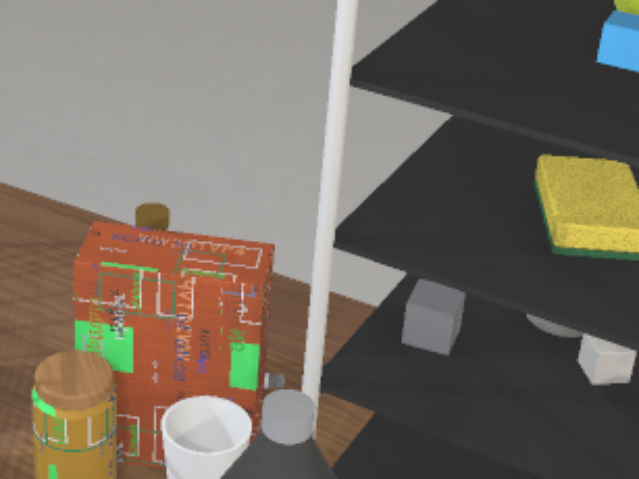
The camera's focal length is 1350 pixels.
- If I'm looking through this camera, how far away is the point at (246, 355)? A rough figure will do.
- 44 inches
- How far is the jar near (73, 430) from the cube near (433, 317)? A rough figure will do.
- 12 inches
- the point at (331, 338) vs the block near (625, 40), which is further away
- the point at (331, 338)
